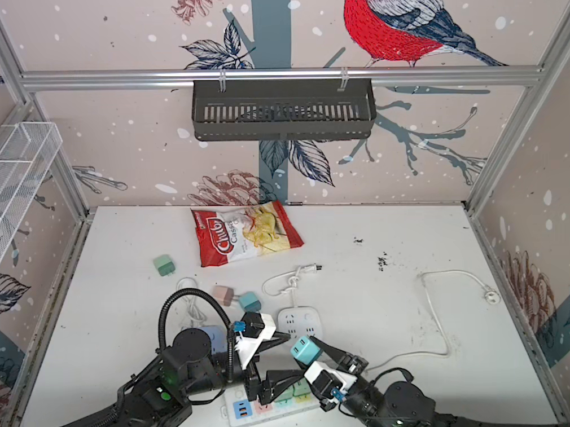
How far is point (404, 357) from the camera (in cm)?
91.4
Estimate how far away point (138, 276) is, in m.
1.085
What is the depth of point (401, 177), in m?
1.213
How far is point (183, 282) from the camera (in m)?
1.059
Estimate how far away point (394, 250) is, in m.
1.129
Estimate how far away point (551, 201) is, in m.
0.921
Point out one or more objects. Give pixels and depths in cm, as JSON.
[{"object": "red chips bag", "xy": [223, 235], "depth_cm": 109.9}, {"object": "white power strip cable", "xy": [491, 296], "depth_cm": 100.5}, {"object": "white socket cable with plug", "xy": [276, 284], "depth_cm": 105.4}]
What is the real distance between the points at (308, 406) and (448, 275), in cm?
51.7
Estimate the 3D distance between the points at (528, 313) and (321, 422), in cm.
61.0
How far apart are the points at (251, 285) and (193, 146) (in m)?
0.411
